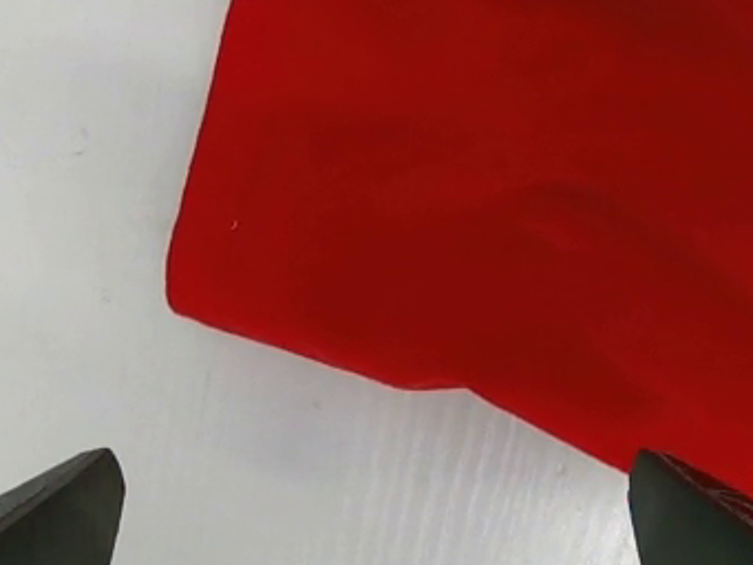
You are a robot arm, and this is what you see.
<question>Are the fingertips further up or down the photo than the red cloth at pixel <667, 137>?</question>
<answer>In the photo, the fingertips appear further down.</answer>
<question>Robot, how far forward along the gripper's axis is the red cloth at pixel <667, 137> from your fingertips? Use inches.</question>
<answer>3.0 in forward.</answer>
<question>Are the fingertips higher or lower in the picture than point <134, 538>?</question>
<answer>In the picture, the fingertips appear higher than point <134, 538>.</answer>
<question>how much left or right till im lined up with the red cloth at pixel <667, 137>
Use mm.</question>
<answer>Maybe 63 mm right.</answer>
